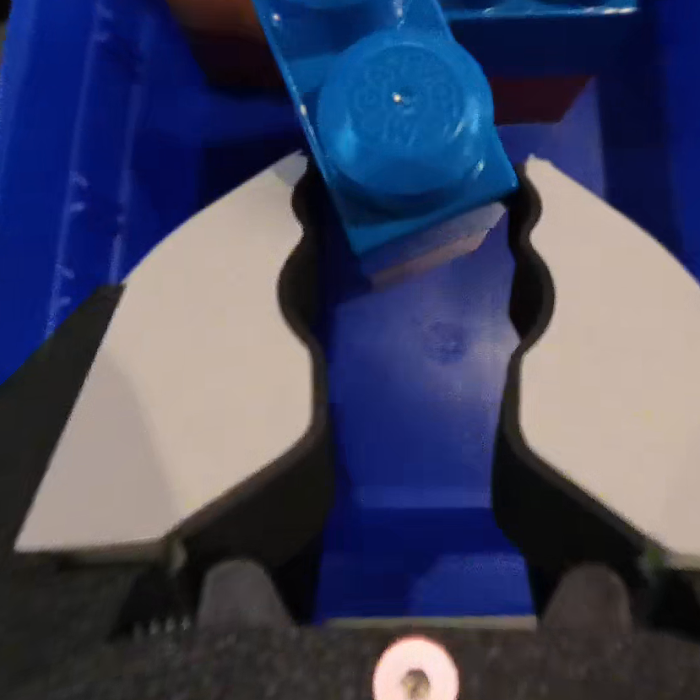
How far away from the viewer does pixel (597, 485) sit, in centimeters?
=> Looks like 7.0 cm.
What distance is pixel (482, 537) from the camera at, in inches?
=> 8.5 in from the camera.
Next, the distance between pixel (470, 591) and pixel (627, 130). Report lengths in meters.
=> Straight line: 0.173 m.
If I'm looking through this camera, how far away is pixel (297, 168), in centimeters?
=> 11.7 cm or so.
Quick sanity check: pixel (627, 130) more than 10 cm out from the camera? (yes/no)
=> yes
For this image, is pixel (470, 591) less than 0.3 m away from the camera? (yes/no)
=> yes
